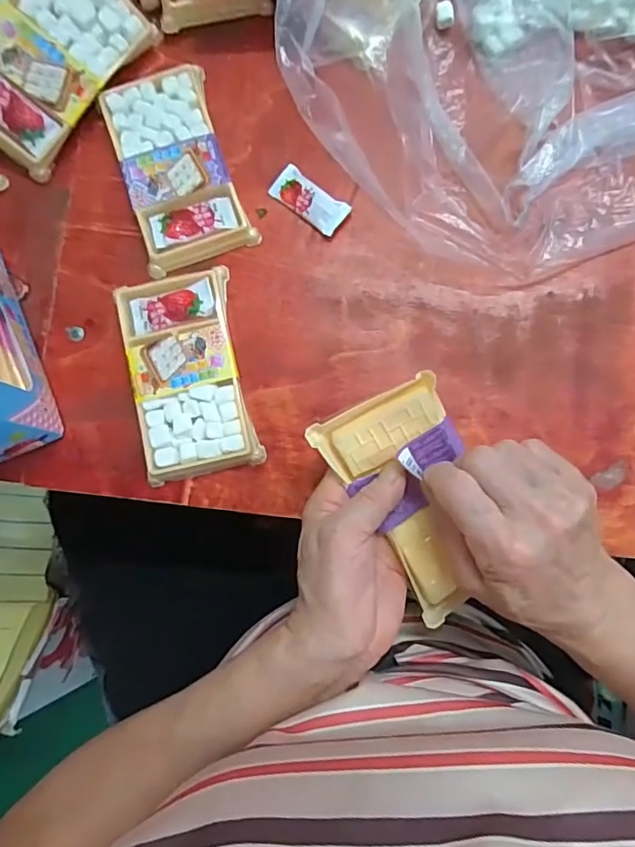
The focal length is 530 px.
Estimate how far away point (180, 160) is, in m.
0.359
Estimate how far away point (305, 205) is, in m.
0.362
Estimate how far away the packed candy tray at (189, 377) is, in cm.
35.4
